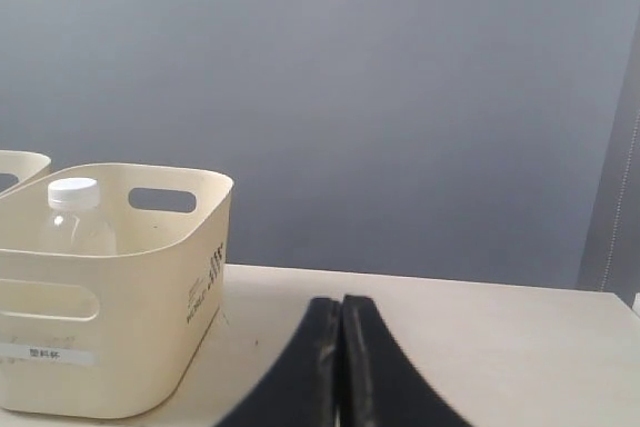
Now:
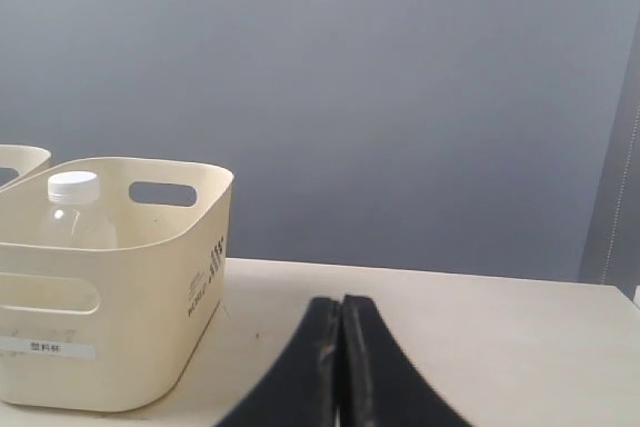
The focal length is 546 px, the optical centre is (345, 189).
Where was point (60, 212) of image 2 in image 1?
[60, 219]
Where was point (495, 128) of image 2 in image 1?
[494, 135]
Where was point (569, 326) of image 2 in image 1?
[568, 333]
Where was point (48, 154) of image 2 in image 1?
[48, 160]
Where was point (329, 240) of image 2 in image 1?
[328, 246]
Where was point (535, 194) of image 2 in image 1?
[534, 200]
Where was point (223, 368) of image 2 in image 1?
[222, 375]
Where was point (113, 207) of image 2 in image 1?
[113, 213]
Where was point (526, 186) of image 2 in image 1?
[525, 192]
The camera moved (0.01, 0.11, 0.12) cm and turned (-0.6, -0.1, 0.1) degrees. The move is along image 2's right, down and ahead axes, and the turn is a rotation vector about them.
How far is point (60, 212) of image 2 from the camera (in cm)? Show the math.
In image 1: (60, 219)
Lens distortion: small
With the camera's turn undone = (60, 219) rotated by (0.6, 0.1, -0.1) degrees = (61, 214)
Parallax in y = 214 - 212 = 2 px, too small to triangulate
Depth ≈ 48.5 cm
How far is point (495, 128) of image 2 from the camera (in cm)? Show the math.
In image 1: (494, 135)
Lens distortion: small
With the camera's turn undone = (494, 135) rotated by (0.6, 0.1, -0.1) degrees = (495, 129)
Parallax in y = 129 - 128 = 1 px, too small to triangulate
Depth ≈ 100.4 cm
